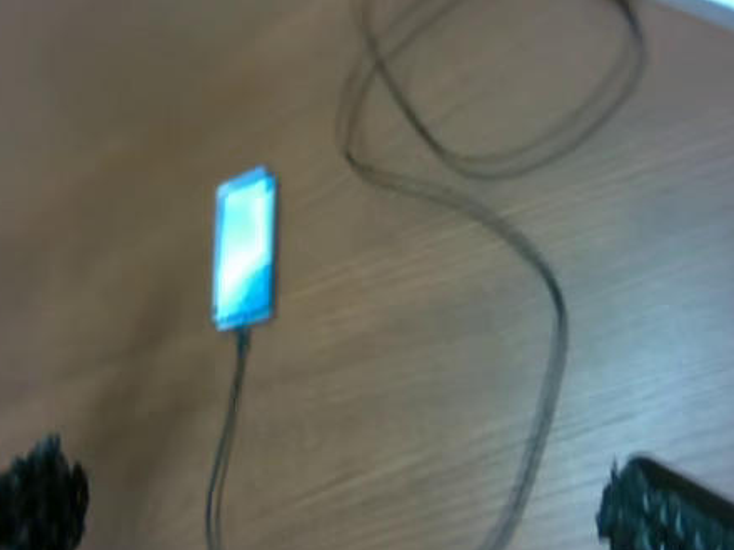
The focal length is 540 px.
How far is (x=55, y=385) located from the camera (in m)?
0.676

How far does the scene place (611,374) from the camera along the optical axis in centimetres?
34.1

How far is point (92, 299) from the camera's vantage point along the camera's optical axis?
2.271ft

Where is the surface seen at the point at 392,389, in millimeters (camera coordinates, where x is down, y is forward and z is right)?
(89, 420, 20)

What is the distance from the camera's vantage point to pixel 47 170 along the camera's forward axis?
0.870 m

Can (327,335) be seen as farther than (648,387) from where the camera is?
Yes

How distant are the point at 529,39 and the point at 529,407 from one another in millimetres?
300

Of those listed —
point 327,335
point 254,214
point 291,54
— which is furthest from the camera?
point 291,54

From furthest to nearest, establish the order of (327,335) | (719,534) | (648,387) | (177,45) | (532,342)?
(177,45) → (327,335) → (532,342) → (648,387) → (719,534)

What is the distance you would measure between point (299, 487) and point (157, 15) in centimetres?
57.1

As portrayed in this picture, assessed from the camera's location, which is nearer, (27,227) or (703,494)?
(703,494)

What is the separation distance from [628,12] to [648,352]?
259mm

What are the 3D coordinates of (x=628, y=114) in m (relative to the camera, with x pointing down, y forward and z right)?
(-0.114, 0.387, 0.185)

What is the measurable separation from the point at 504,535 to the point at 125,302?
50.4 cm

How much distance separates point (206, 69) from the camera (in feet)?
2.346

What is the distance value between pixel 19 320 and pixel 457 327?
692 mm

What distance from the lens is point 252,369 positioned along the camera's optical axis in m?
0.503

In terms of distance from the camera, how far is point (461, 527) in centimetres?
36.0

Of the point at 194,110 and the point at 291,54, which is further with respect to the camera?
the point at 194,110

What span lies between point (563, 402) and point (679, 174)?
16.8 centimetres

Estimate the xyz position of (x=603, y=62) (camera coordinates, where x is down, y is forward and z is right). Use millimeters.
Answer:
(-160, 410, 177)

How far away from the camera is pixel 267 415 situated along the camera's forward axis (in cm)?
47.8

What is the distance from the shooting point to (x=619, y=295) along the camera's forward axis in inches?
13.88
